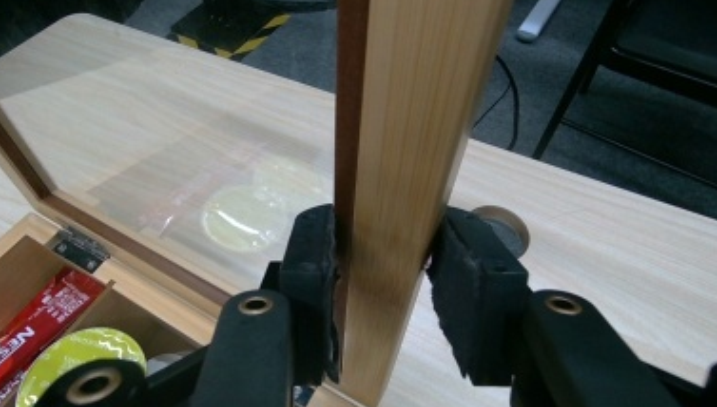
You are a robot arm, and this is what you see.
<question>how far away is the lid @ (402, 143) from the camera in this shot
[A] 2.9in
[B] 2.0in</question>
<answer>A</answer>
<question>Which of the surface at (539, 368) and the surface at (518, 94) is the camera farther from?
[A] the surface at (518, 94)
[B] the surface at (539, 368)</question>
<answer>A</answer>
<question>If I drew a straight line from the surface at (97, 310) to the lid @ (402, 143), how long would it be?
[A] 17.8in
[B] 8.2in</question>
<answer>B</answer>
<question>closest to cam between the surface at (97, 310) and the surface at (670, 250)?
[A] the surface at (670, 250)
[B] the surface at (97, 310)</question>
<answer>B</answer>
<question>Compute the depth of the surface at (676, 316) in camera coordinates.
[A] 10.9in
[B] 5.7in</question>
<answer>A</answer>
